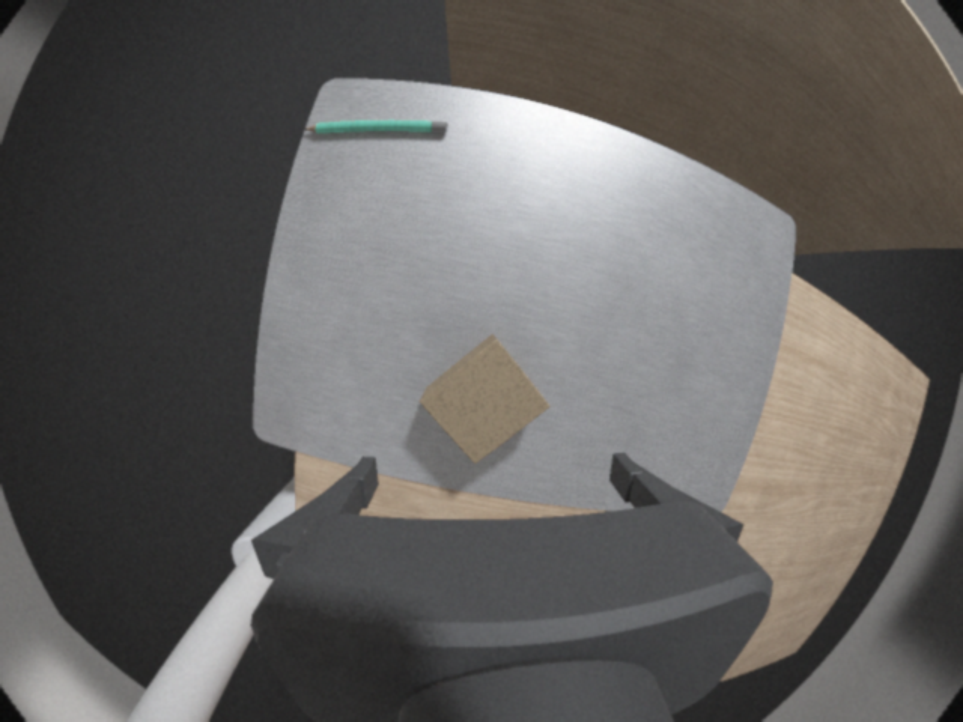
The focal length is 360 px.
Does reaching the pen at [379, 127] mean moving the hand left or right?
Left.
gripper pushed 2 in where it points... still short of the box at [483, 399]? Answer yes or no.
Yes.
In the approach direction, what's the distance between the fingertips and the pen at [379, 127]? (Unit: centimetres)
15 cm.
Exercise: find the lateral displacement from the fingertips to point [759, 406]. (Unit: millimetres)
302 mm right.
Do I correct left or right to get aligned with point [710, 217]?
Right.
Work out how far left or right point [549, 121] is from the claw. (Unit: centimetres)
6 cm right.
